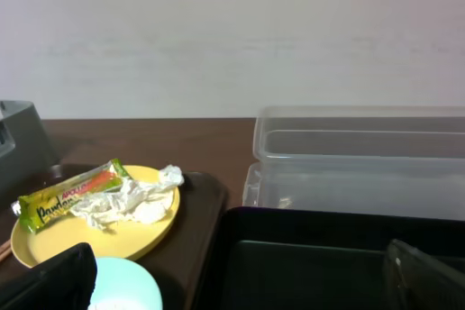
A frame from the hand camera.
How far is the fingertip position from the plate near (131, 239), in centimetres? A rough figure will do. Just the number.
26
Which direction and how far sideways to align the fingertips with the snack wrapper near (39, 206), in centimetres? A rough figure will do.
left 23
Quick check: fingertips to the snack wrapper near (39, 206), along the approach axis, how far, in centimetres? A rough figure will do. Just the number.
22
